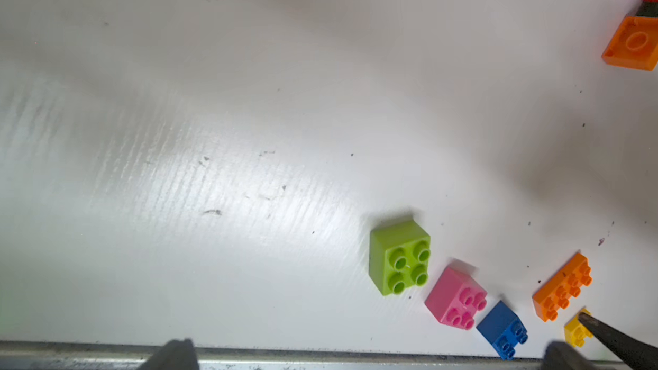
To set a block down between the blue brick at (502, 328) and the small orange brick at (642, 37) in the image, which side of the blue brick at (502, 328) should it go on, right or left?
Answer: right
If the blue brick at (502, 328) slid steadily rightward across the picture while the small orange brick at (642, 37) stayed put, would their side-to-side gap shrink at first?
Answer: yes
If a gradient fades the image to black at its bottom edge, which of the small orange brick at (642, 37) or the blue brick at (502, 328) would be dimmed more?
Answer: the blue brick
